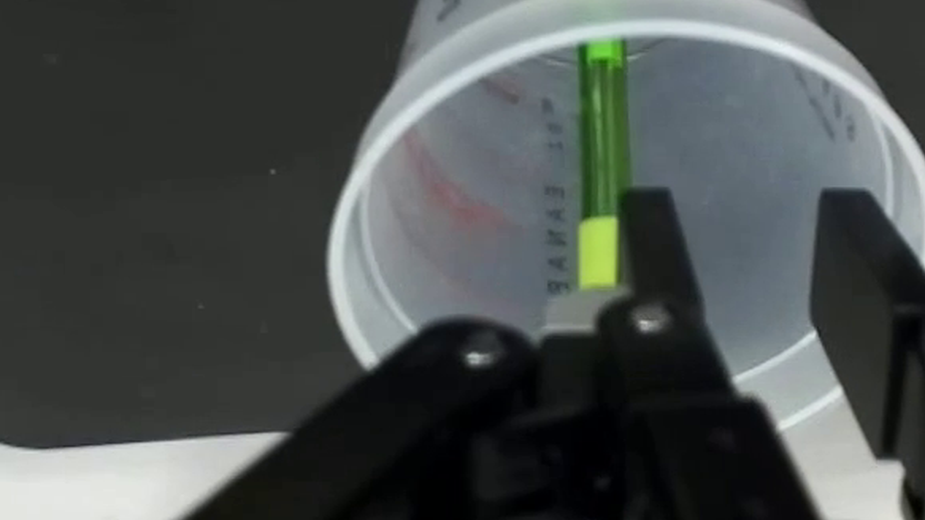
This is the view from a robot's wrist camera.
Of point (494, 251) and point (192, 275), point (192, 275) is lower.
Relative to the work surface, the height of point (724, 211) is 6.4 centimeters.
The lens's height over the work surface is 23.7 centimeters.
